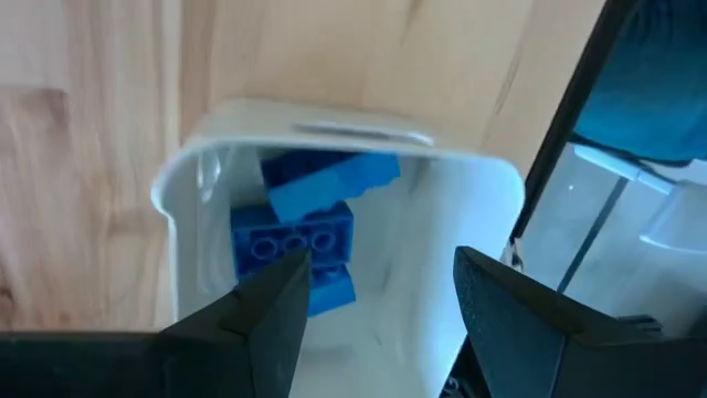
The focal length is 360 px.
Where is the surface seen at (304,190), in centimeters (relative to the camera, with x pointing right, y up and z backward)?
(-2.5, 0.5, -17.1)

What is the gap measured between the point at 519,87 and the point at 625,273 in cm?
212.6

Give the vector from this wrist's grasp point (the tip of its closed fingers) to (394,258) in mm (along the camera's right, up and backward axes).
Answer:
(18, -21, -148)

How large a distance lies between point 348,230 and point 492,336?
12.2cm

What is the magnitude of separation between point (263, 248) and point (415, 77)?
5.11 inches

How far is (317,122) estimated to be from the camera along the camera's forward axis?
0.549 feet

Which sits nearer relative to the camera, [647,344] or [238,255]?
[647,344]

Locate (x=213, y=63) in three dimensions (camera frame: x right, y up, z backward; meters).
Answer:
(-0.069, 0.067, -0.173)

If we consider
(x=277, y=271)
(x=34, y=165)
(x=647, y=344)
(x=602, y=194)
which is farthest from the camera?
(x=602, y=194)

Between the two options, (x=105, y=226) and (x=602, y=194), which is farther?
(x=602, y=194)

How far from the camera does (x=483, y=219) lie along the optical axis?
0.181 meters

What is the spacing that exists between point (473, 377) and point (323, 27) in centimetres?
29.4

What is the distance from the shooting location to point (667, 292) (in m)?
2.078

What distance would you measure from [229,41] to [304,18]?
38mm

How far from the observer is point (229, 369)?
0.052m

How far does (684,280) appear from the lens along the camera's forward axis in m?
2.044

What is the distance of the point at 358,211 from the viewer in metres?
0.230

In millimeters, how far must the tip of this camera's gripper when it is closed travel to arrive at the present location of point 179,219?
85

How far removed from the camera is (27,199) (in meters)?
0.177

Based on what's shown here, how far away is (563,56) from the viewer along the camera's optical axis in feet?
0.759

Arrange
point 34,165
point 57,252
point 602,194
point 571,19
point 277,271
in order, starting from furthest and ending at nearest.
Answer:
point 602,194, point 571,19, point 57,252, point 34,165, point 277,271

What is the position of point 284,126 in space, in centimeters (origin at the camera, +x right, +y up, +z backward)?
(-3.0, 3.2, -15.0)

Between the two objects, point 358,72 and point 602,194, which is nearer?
point 358,72

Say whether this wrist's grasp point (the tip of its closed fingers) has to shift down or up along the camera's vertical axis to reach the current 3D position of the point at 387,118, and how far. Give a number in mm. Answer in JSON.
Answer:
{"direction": "up", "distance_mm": 67}

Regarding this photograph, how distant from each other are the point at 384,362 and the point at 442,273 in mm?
92

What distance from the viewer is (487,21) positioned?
0.204 metres

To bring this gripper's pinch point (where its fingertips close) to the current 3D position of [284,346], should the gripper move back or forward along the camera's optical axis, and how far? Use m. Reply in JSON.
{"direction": "back", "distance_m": 0.031}
